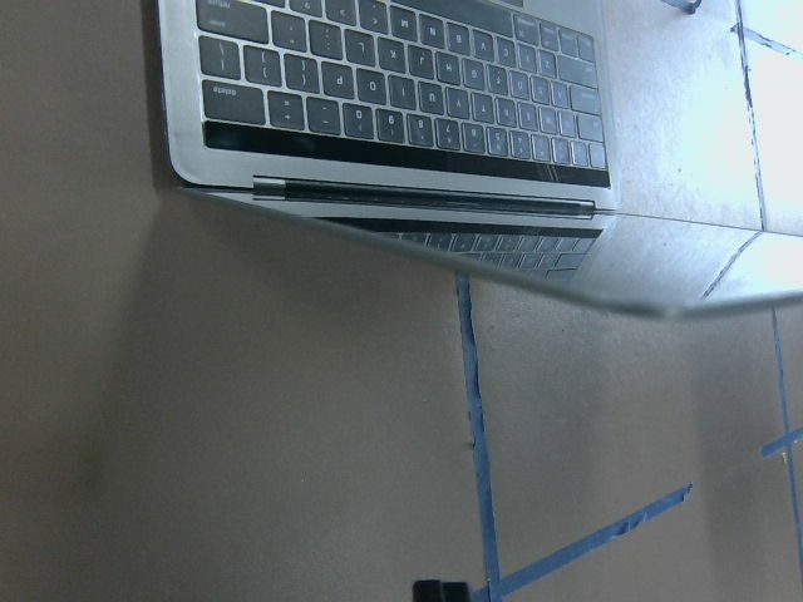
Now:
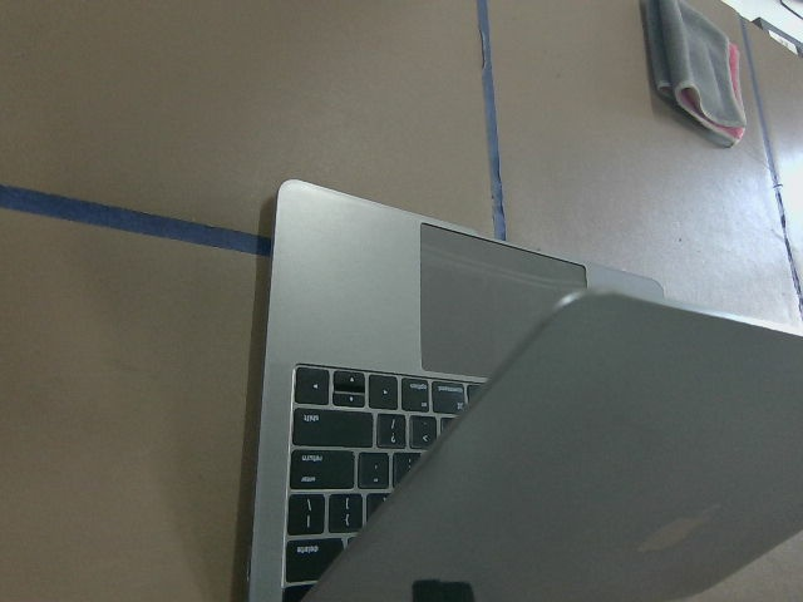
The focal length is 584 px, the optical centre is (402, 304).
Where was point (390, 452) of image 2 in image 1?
[306, 17]
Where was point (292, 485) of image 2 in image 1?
[200, 26]
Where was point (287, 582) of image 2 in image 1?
[207, 117]
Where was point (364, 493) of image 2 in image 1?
[281, 51]
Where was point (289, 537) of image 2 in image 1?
[203, 76]
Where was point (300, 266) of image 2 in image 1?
out of view
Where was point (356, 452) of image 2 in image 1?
[268, 9]
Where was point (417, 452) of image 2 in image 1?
[335, 24]
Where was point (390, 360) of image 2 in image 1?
out of view
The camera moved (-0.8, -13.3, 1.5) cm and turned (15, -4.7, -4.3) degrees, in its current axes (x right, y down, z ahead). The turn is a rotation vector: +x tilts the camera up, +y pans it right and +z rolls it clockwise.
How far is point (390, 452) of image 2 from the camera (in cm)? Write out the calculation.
Same point in image 1: (306, 17)
Lens distortion: small
Corrected for the turn = (306, 17) rotated by (-15, 4.7, 4.3) degrees = (375, 186)
Shift in y = 186 - 452 = -266 px
Pixels from centre = 186 - 304 = -118 px
Depth = (focal length × move down - pixels from centre × move ahead) / shift = (584 × (-13.3) - (-118) × 1.5) / (-266) = (-7767.2 - (-177)) / (-266) = -7590.2 / (-266) = 28.5 cm
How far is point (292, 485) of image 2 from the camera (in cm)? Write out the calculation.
Same point in image 1: (200, 26)
Lens distortion: small
Corrected for the turn = (200, 26) rotated by (-15, 4.7, 4.3) degrees = (280, 189)
Shift in y = 189 - 485 = -296 px
Pixels from centre = 189 - 304 = -115 px
Depth = (focal length × move down - pixels from centre × move ahead) / shift = (584 × (-13.3) - (-115) × 1.5) / (-296) = (-7767.2 - (-172.5)) / (-296) = -7594.7 / (-296) = 25.7 cm
